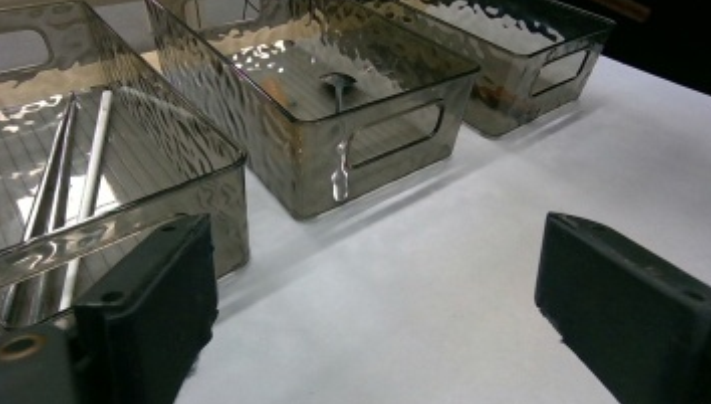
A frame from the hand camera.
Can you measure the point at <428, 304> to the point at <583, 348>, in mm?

164

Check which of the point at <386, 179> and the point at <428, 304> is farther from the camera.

point at <386, 179>

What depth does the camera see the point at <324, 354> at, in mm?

219

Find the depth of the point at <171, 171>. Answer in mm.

306

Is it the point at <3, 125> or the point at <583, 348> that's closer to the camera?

point at <583, 348>

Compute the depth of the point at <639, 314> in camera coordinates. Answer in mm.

73

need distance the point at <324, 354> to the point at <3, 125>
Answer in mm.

316

